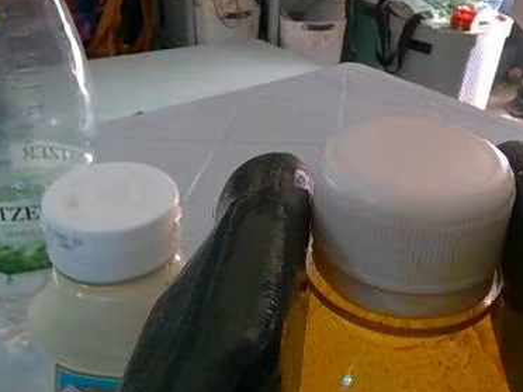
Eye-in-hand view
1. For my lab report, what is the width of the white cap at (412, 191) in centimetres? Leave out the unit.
2.6
